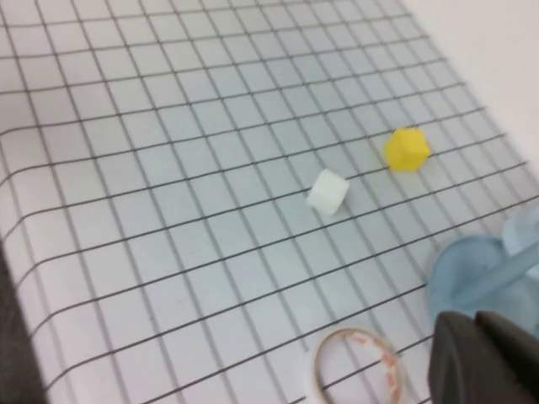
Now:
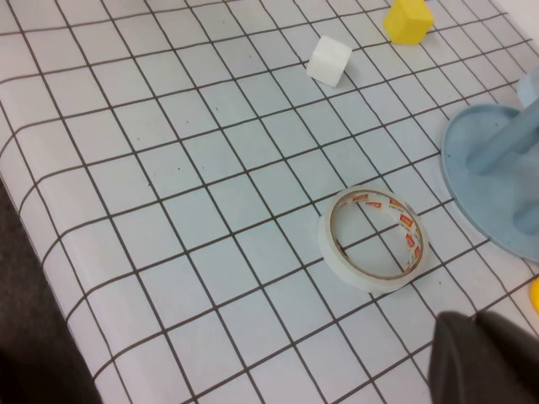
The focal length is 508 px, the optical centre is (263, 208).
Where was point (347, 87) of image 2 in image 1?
[344, 214]
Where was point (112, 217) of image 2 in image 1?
[114, 353]
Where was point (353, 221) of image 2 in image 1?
[337, 356]
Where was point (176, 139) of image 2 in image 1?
[180, 271]
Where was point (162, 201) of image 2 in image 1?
[161, 335]
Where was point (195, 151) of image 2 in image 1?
[197, 282]
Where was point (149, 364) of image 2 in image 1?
out of view
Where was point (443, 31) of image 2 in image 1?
[440, 155]
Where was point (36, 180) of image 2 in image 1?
[51, 313]
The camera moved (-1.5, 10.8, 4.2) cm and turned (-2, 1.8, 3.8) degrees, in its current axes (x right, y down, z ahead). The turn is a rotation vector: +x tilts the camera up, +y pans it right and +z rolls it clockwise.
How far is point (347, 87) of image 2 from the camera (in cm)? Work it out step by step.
In image 1: (344, 214)
Lens distortion: small
Corrected for the turn = (344, 214) rotated by (2, -1.8, -3.8) degrees = (327, 191)
Parallax in y = 191 - 87 = 104 px
Pixels from centre = 191 - 208 = -17 px
Depth = (focal length * move down - pixels from centre * move ahead) / parallax = (508 * 10.8 - (-17) * 4.2) / 104 = (5486.4 - (-71.4)) / 104 = 5557.8 / 104 = 53.4 cm
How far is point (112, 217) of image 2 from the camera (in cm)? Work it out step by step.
In image 1: (114, 353)
Lens distortion: small
Corrected for the turn = (114, 353) rotated by (2, -1.8, -3.8) degrees = (107, 345)
Parallax in y = 345 - 217 = 128 px
Pixels from centre = 345 - 208 = 137 px
Depth = (focal length * move down - pixels from centre * move ahead) / parallax = (508 * 10.8 - 137 * 4.2) / 128 = (5486.4 - 575.4) / 128 = 4911 / 128 = 38.4 cm
